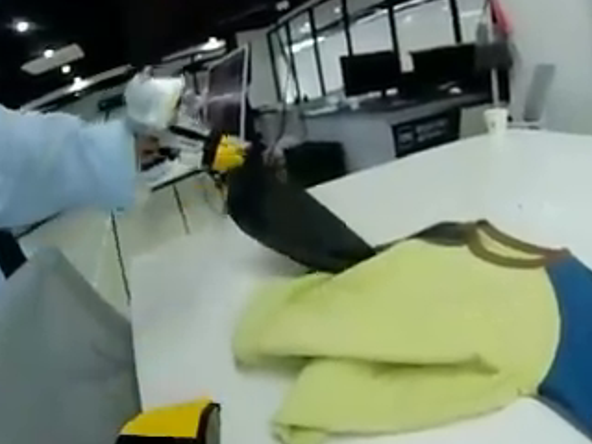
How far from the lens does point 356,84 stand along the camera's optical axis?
2.95 meters

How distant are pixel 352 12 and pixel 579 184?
5.10 metres

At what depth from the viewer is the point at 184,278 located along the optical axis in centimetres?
60.6

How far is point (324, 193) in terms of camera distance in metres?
0.85

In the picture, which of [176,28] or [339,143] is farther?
[339,143]

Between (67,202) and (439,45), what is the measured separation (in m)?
4.18

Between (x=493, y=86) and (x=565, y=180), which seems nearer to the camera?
(x=565, y=180)

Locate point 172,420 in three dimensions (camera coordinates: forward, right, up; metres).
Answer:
(0.096, -0.038, -0.054)

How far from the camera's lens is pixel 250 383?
33.7cm

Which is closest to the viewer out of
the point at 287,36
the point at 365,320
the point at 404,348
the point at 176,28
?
the point at 404,348

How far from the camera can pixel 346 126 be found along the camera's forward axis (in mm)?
2687

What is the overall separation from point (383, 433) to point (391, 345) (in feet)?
0.29

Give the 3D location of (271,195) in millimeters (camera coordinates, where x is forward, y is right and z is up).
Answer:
(536, -35, 36)

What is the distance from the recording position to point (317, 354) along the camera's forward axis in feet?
1.04

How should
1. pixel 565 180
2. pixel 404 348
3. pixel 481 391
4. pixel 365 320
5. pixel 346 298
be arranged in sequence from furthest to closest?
pixel 565 180 > pixel 346 298 > pixel 365 320 > pixel 404 348 > pixel 481 391

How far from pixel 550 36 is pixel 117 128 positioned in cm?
266.1

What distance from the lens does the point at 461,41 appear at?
3456 mm

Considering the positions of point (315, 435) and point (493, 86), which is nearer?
point (315, 435)

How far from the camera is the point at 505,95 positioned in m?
2.47

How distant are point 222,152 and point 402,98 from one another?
2406 mm

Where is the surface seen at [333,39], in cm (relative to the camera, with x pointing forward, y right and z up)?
(530.9, 43.4, 267.8)

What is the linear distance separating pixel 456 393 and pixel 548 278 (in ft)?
0.60

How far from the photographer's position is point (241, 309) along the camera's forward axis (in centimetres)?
46.8
